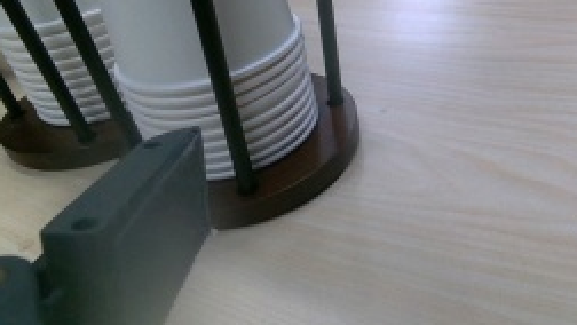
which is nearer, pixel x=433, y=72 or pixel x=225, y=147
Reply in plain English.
Pixel x=225, y=147.
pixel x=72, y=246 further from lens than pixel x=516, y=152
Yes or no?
no
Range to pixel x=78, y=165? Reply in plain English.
Approximately 25.2 cm.
